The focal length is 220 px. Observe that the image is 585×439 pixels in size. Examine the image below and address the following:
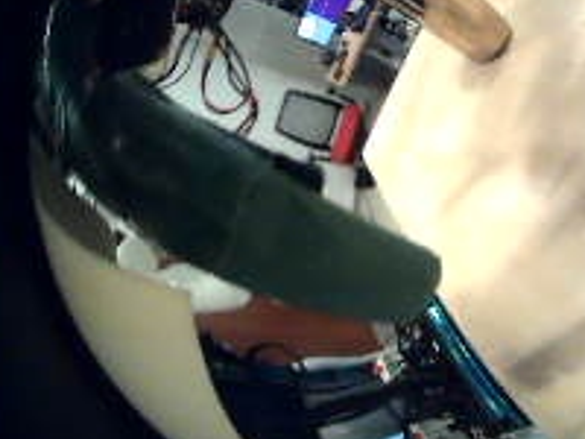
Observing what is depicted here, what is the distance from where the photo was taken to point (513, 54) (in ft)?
0.457

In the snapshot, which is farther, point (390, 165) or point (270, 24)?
point (270, 24)

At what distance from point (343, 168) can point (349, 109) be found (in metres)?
0.739

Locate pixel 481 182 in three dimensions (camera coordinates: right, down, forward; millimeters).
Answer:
(260, -35, 235)

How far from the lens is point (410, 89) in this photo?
43.6 cm

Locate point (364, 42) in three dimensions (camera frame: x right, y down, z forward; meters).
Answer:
(0.297, -0.970, 0.945)

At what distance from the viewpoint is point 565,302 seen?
118 millimetres

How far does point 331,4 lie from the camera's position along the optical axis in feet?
4.232

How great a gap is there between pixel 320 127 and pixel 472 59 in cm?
180.1

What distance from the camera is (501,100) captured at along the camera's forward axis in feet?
0.588

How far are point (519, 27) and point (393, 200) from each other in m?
0.456

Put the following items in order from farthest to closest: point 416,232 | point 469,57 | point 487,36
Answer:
point 416,232 > point 469,57 > point 487,36

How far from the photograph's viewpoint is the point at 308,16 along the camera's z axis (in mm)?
1480

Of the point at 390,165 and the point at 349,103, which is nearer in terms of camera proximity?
the point at 390,165

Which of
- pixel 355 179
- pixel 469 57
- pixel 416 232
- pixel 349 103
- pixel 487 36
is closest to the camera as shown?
pixel 487 36

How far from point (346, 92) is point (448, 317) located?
2.293 m

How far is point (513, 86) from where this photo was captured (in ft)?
0.505

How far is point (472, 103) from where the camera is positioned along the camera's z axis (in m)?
0.239

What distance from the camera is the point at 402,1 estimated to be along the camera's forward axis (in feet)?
0.562

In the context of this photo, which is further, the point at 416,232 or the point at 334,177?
the point at 334,177

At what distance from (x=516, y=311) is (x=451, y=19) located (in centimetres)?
41.7

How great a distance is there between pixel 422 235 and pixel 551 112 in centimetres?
30.9

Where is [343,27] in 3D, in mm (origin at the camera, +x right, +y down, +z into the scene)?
(281, -1805, 1632)
